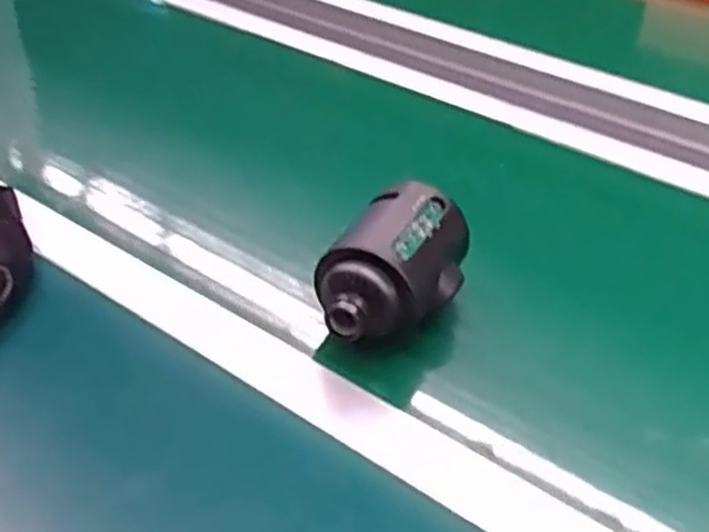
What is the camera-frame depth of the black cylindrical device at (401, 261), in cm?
55.5
